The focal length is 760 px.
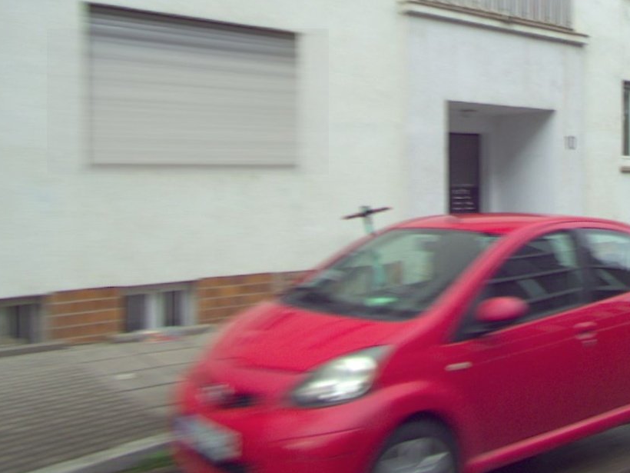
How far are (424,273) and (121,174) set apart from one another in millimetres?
3900

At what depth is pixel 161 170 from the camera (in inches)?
299

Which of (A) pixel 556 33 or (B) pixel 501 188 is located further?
(B) pixel 501 188

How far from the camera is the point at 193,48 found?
7825 millimetres

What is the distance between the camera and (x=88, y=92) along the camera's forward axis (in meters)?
7.42

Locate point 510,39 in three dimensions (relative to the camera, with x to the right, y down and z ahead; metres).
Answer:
(2.68, -2.59, 10.06)

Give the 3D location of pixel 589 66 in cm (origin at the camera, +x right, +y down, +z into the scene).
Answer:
(418, -248, 1106)

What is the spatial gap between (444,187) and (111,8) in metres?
4.37

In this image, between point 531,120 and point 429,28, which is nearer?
point 429,28

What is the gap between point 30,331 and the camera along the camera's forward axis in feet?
23.4

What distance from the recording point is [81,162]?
7.22m

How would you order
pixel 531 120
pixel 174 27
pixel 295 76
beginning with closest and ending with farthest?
pixel 174 27 < pixel 295 76 < pixel 531 120

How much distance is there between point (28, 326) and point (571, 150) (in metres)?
7.55

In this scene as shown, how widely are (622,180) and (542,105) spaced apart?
7.39 feet

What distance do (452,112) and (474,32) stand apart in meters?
1.60

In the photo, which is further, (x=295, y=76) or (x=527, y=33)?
(x=527, y=33)

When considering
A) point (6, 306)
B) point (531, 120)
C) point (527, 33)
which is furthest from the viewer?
point (531, 120)

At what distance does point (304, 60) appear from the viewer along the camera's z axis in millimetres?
8431

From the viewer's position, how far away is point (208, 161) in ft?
25.6

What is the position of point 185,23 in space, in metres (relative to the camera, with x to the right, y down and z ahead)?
(-1.27, -2.05, 7.75)

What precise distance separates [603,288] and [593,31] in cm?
788

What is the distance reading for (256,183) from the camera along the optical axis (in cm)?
816

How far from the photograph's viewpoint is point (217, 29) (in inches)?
312
